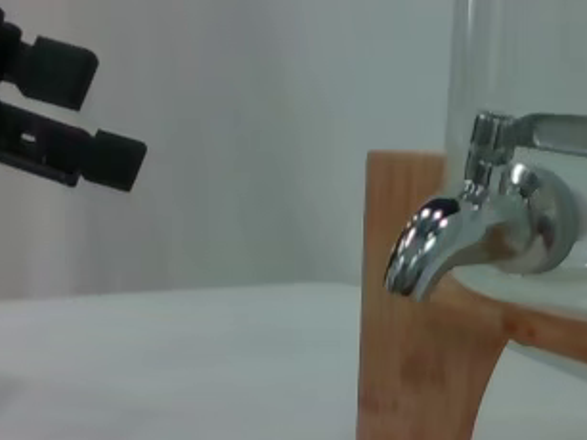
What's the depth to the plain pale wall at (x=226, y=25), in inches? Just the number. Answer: 39.6
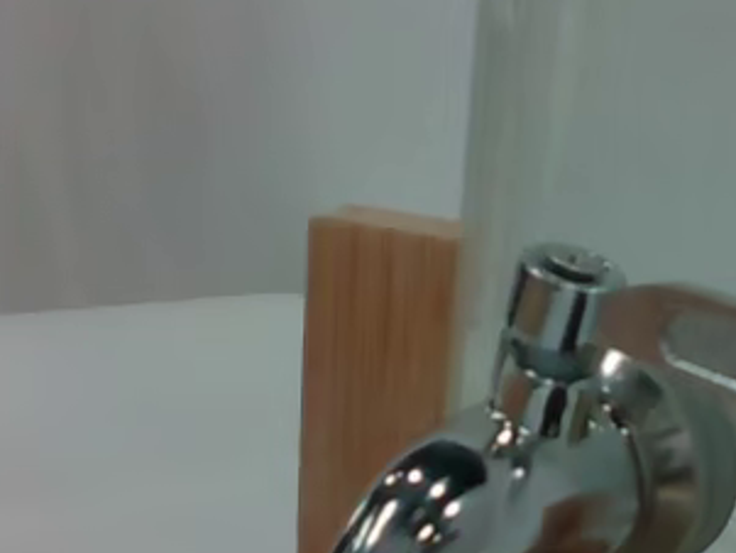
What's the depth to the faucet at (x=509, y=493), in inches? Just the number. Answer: 7.4
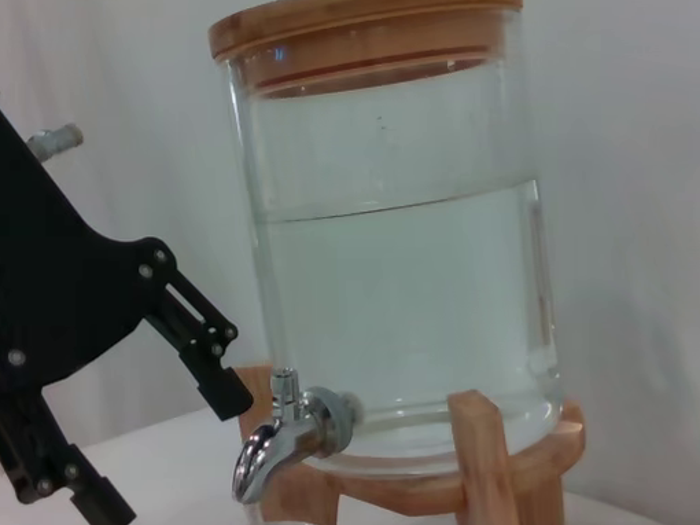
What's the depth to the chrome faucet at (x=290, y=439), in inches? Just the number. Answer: 15.0
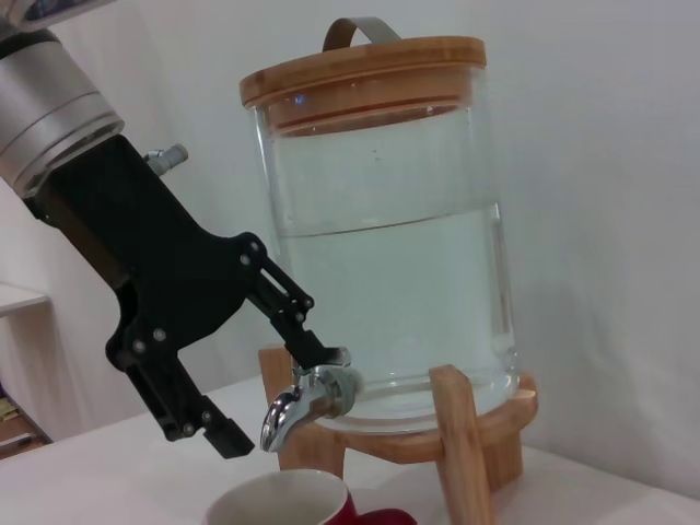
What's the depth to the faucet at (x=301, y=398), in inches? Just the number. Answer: 15.2
